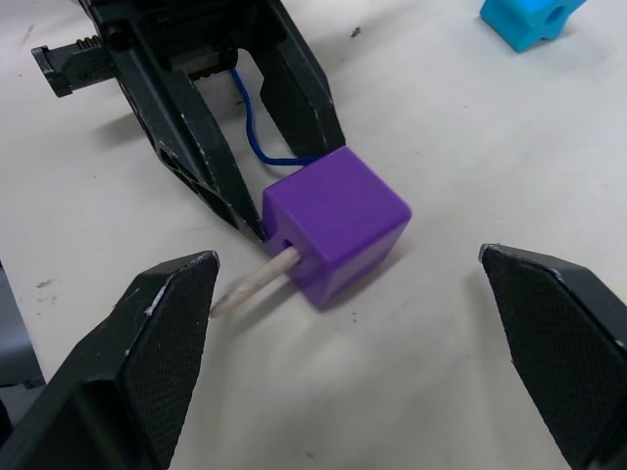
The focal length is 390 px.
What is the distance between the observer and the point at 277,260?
0.330ft

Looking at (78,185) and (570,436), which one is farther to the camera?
(78,185)

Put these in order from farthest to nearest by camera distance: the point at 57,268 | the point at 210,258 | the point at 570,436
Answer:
the point at 57,268
the point at 210,258
the point at 570,436

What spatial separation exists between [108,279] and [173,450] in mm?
66

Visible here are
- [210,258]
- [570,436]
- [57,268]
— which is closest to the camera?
[570,436]

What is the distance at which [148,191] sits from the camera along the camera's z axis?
0.434ft

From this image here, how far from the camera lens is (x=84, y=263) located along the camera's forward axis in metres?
0.121

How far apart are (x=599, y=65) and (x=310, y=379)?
0.582ft

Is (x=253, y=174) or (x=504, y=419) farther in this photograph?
(x=253, y=174)

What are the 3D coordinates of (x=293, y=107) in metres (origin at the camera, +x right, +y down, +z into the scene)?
(-0.007, -0.041, 0.125)

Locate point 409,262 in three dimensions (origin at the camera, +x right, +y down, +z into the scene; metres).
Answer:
(0.030, 0.010, 0.120)

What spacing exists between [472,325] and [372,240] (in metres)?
0.044

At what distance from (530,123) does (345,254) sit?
10.5 centimetres

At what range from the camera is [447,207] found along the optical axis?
0.127m

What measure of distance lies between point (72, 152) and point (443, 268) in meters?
0.137

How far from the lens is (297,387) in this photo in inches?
4.08

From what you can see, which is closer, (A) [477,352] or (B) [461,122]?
(A) [477,352]

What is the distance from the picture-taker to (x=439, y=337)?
110mm

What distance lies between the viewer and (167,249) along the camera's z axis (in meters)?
0.123

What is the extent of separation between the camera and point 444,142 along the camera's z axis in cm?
14.0

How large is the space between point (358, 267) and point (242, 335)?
0.039m

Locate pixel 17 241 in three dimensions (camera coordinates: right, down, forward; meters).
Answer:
(-0.098, 0.003, 0.125)

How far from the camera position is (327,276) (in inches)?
3.66
